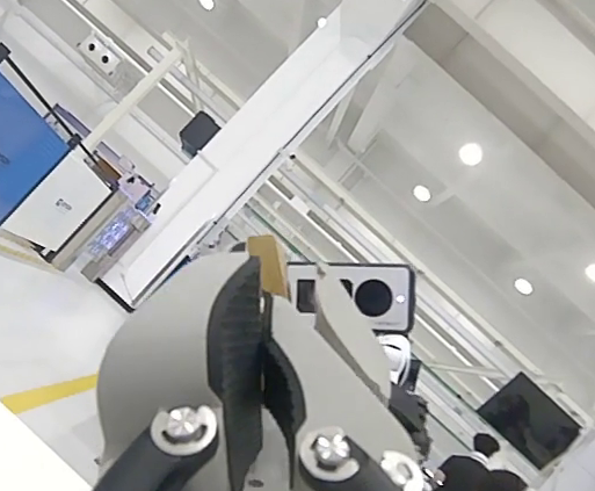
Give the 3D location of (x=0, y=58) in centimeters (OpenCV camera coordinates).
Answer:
(-170.0, -107.1, 319.8)

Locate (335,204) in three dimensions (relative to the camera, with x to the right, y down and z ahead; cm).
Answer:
(61.7, -64.9, 920.5)

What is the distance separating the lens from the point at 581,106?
7.135 meters

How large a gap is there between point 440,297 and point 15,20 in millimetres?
7672

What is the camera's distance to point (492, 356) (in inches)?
367.32

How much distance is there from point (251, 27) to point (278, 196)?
257.2 centimetres

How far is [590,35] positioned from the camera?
23.883 ft

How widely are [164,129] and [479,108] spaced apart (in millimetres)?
4467

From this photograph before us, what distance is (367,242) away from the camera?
9.188 meters

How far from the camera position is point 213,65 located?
8677 mm

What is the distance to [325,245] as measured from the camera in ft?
29.540

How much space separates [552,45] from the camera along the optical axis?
717.3cm

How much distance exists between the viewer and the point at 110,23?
27.177 feet

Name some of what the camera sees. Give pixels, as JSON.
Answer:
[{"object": "key", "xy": [270, 264]}]
